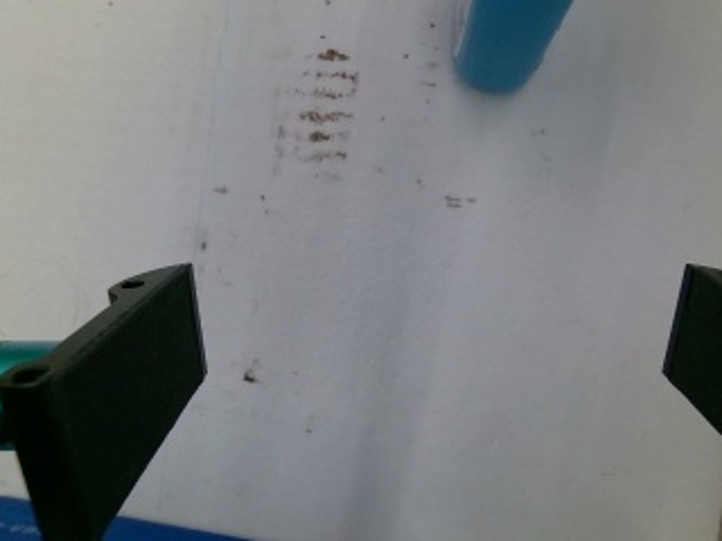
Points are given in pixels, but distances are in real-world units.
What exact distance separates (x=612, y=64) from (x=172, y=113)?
0.241 metres

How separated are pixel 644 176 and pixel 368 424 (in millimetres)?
197

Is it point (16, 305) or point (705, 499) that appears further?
point (16, 305)

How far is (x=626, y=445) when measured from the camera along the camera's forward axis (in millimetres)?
248

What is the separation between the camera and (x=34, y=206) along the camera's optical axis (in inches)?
11.15

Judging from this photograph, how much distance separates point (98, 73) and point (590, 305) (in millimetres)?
298

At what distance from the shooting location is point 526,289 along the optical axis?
10.03 inches

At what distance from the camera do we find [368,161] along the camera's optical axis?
0.265 meters

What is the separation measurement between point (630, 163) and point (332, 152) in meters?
0.159

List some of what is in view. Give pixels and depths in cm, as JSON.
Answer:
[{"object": "smudges", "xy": [321, 102], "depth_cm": 26.8}]

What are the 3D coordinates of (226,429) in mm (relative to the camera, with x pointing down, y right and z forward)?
(86, -72, 270)

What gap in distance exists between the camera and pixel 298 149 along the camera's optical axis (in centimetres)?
26.9

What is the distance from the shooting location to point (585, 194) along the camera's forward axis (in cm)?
25.3

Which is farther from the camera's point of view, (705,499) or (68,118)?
(68,118)

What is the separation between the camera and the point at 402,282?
262mm

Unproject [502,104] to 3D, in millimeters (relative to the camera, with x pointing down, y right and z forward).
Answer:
(-89, 76, 258)

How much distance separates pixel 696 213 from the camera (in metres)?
0.247

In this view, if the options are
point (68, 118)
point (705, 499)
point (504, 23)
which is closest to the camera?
point (504, 23)
